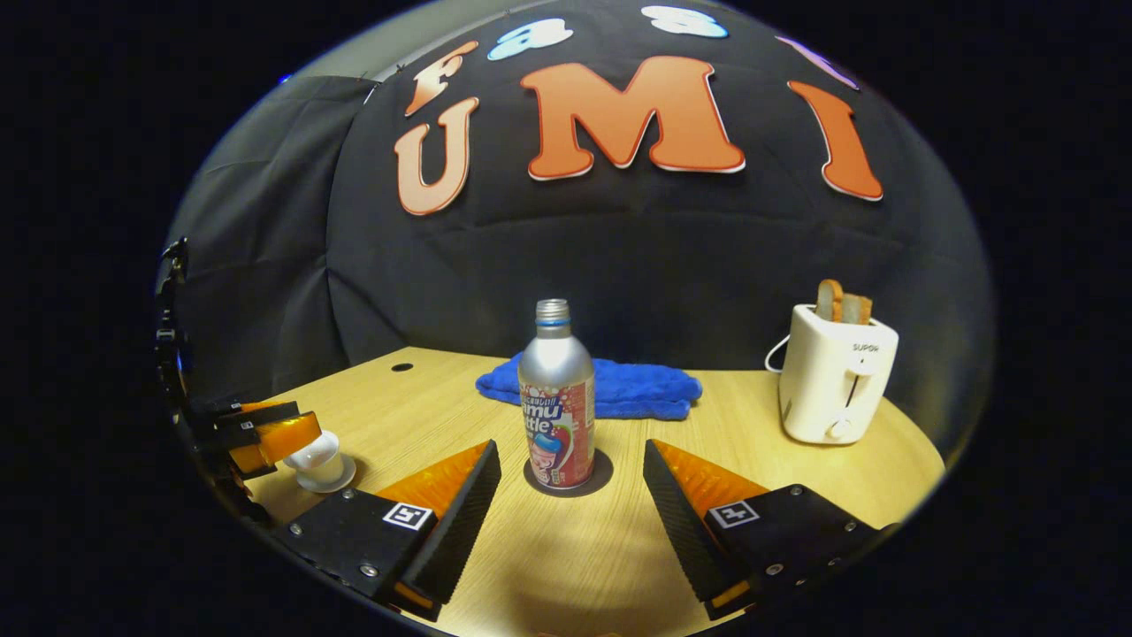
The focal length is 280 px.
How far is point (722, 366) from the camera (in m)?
0.471
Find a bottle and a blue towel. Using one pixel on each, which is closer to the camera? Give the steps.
Bottle: pixel (555, 364), depth: about 19.6 cm
Blue towel: pixel (638, 390), depth: about 37.6 cm
Comparison: 19.6 < 37.6
Closer to the camera: bottle
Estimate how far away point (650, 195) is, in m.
0.382
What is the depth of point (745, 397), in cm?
36.5
